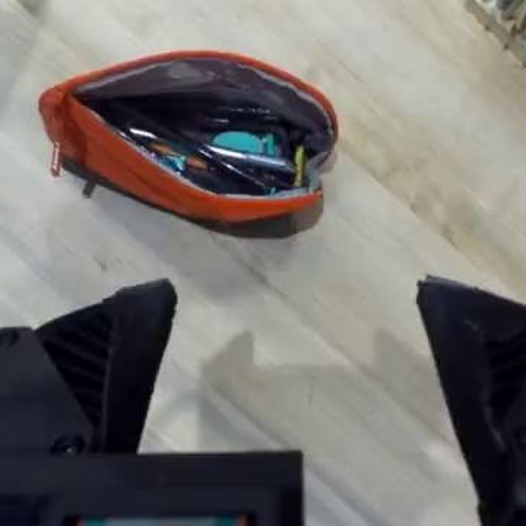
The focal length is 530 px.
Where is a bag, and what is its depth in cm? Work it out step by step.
Location: (186, 190)
Edge pixels: (164, 211), (210, 52)
Apparent size = √((210 - 164)² + (211 - 52)²) = 166 px
True size ≈ 12.4 cm
Depth = focal length × true size / apparent size = 530 × 12.4 / 166 = 39.6 cm
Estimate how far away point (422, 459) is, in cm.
44.3
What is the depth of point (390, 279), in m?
0.463
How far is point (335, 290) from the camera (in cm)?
45.7
